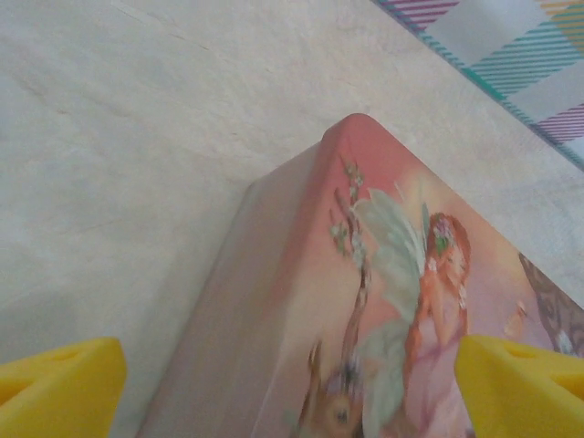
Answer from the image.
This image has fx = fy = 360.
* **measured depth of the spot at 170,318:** 16.7 cm
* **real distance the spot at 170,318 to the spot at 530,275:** 19.3 cm
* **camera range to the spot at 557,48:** 40.1 cm
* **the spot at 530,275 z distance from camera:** 19.7 cm
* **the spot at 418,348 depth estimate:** 13.0 cm
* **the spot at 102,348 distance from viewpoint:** 8.4 cm
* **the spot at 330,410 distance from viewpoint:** 10.4 cm
